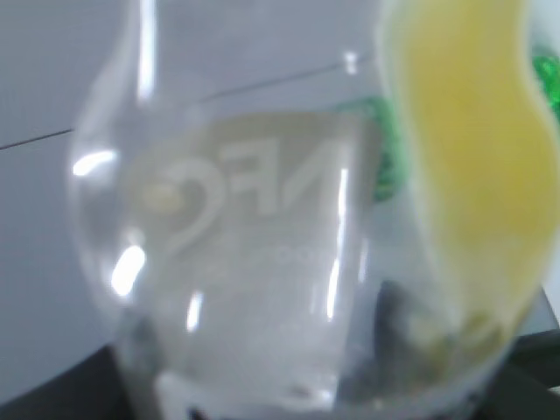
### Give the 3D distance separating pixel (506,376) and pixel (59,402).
2.8 in

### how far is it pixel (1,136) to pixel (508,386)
13.5 in

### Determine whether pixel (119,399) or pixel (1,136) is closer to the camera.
Pixel (119,399)

